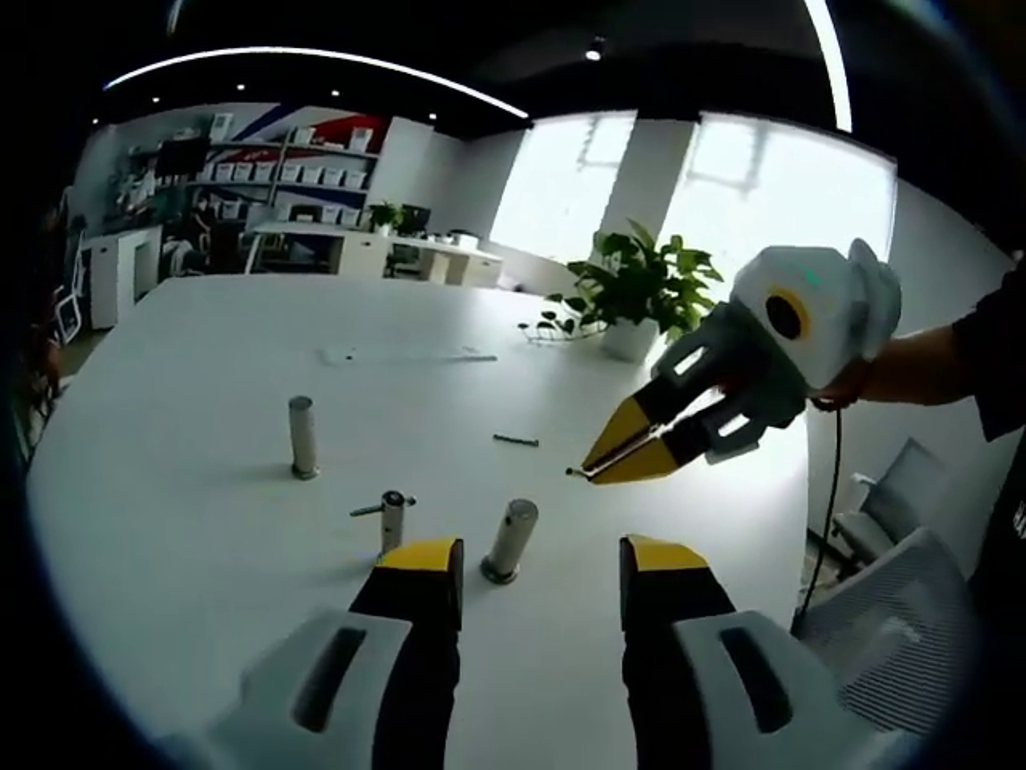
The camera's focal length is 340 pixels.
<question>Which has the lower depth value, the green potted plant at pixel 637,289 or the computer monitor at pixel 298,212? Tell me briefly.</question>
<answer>The closer one is the green potted plant.</answer>
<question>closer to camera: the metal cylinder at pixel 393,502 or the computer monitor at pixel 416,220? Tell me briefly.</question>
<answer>It's the metal cylinder.</answer>
